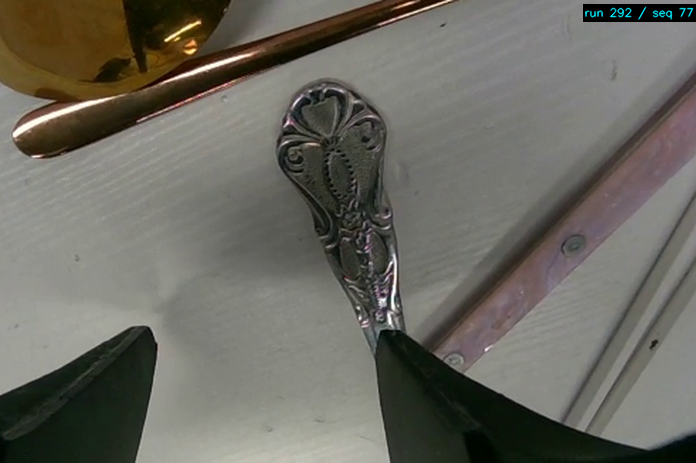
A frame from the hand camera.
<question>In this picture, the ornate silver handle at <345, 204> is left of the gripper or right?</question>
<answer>Right</answer>
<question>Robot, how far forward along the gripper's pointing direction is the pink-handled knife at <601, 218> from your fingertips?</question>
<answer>Around 0.023 m</answer>
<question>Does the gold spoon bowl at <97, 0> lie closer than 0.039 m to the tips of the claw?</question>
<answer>No</answer>
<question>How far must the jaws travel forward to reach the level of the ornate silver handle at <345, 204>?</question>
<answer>Around 0.021 m</answer>
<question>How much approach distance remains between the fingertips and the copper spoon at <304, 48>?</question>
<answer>Around 0.034 m</answer>
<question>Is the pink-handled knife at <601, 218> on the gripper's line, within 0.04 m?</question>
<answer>No</answer>
